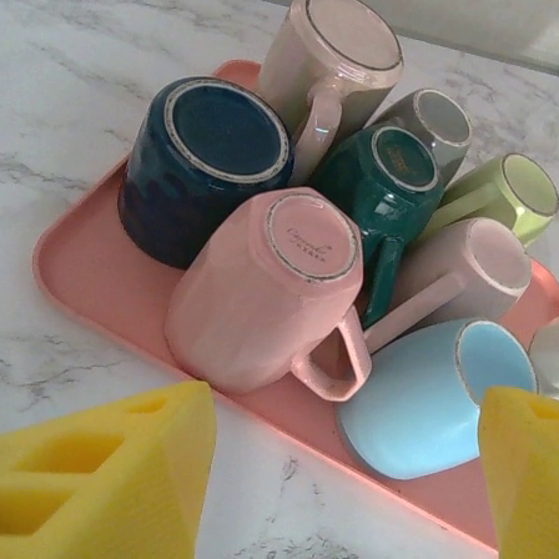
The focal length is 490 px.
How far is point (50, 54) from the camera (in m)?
0.339
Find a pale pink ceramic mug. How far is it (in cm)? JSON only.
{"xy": [272, 283], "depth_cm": 20.8}
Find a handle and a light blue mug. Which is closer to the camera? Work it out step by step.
Handle: pixel (333, 389), depth ≈ 29.2 cm
Light blue mug: pixel (411, 422), depth ≈ 25.7 cm
Comparison: 25.7 < 29.2
Answer: light blue mug
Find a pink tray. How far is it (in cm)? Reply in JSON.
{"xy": [97, 277], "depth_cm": 27.9}
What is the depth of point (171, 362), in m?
0.277
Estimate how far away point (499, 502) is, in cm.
8.5
